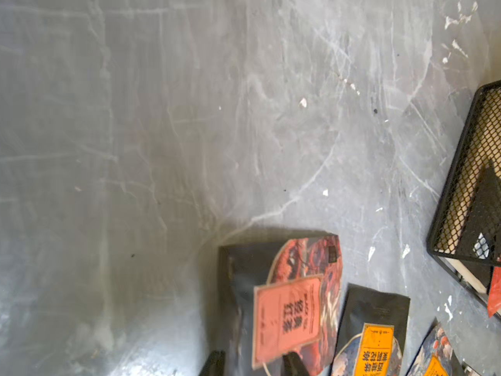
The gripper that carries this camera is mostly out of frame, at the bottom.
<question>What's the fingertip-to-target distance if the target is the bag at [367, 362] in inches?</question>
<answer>5.2 in</answer>
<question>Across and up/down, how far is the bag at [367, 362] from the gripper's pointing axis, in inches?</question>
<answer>3.3 in to the right and 3.2 in down</answer>
